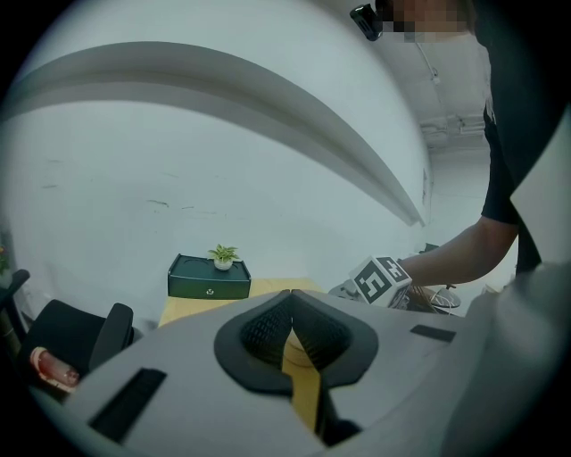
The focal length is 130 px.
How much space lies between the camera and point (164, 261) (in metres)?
0.363

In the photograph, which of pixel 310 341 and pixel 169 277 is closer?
pixel 310 341

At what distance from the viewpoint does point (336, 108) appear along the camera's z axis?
0.434 m

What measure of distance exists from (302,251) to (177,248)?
1.727 ft

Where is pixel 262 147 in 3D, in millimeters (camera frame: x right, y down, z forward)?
(-98, -315, 487)

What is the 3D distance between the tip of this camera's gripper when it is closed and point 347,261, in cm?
87.4

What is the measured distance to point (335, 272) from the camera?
2.681 ft

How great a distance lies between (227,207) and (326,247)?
0.552 metres

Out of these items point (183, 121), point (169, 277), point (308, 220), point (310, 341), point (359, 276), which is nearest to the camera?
point (310, 341)

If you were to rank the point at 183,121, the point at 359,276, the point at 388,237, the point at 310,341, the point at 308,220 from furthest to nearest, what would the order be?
the point at 388,237, the point at 308,220, the point at 183,121, the point at 359,276, the point at 310,341

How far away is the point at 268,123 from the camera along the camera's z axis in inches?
18.81

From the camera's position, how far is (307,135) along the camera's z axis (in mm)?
575

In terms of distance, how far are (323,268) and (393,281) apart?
62.6 cm

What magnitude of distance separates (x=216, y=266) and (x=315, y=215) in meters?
0.491

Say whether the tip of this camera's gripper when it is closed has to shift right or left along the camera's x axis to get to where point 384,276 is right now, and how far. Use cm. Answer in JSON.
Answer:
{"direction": "right", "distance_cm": 13.0}

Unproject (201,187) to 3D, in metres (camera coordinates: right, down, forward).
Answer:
(-0.290, -0.131, 0.400)

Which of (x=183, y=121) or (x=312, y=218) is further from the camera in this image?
(x=312, y=218)

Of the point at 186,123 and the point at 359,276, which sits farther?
the point at 186,123

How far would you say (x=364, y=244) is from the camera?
3.106 ft

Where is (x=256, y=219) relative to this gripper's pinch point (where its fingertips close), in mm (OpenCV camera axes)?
(-129, -83, 410)

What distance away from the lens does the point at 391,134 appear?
2.372 ft

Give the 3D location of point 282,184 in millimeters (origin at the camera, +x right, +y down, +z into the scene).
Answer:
(-21, -179, 553)

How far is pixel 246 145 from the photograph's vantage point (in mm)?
455

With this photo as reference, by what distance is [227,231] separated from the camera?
47.2 centimetres

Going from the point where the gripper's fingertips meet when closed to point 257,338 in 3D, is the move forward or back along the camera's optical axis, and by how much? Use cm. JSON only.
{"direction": "back", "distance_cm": 4.8}

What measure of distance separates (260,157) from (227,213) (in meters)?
0.255

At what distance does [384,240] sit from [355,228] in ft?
1.874
